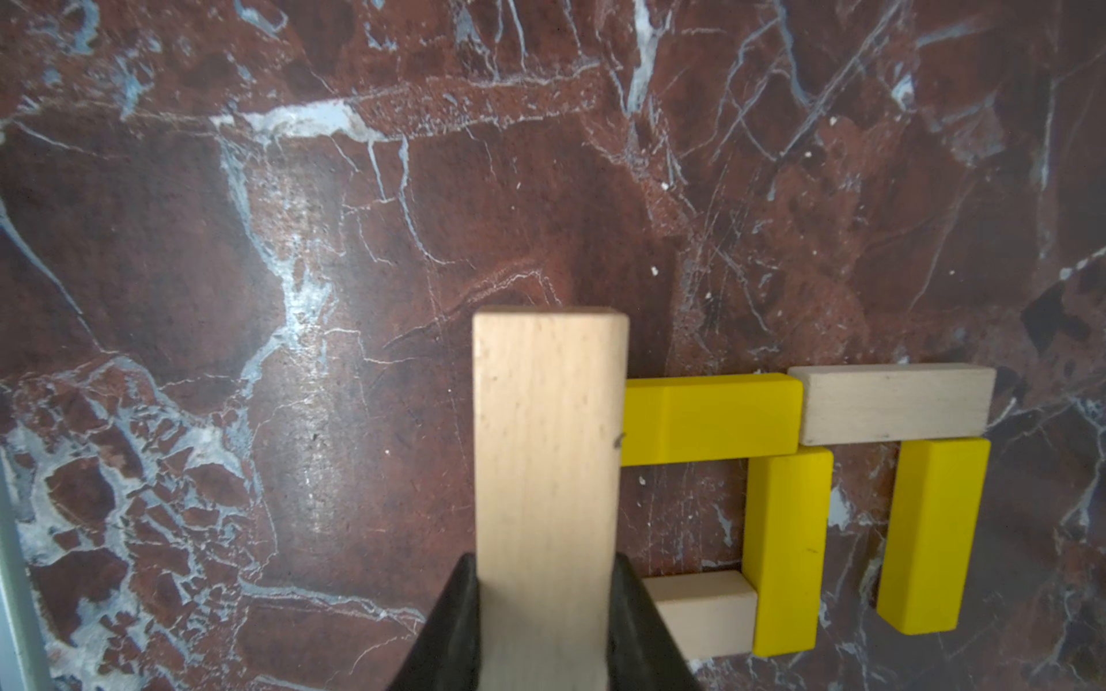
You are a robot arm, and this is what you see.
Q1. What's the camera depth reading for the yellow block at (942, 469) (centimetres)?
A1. 17.2

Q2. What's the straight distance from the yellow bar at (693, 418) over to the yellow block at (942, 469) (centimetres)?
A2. 12.2

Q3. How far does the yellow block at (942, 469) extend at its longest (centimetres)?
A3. 9.0

